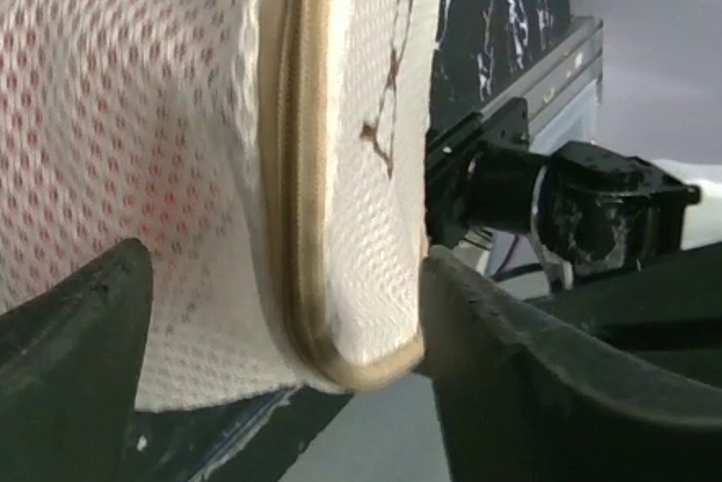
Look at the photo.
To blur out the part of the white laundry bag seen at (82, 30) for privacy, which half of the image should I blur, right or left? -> Left.
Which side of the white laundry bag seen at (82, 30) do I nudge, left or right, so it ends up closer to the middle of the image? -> Left.
